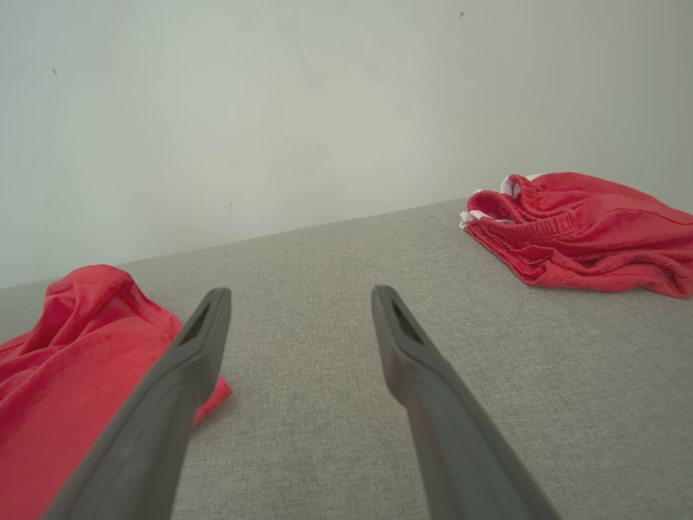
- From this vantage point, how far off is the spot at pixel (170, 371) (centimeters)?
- 7.4 centimeters
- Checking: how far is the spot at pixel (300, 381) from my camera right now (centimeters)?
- 21.3 centimeters
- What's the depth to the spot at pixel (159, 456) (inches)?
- 2.3 inches
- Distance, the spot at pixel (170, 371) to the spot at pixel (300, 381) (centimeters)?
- 14.9 centimeters
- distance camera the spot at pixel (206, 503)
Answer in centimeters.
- 15.7 centimeters
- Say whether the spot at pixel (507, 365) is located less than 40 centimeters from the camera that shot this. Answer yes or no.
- yes
